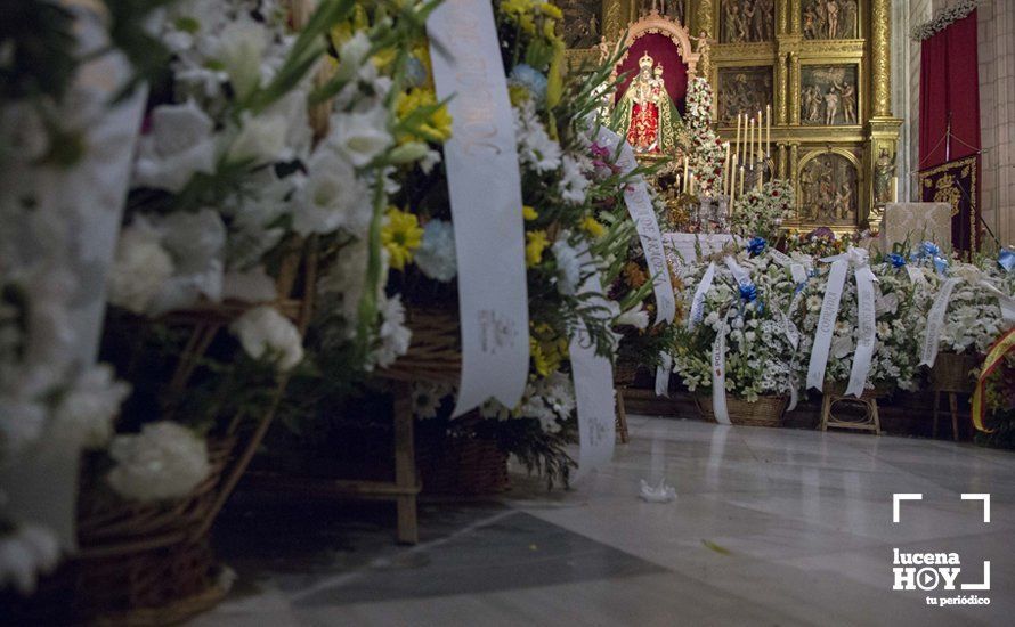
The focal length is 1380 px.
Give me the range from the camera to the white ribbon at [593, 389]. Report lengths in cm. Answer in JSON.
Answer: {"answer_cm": 463}
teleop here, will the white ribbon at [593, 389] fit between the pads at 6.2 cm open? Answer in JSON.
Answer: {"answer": false}
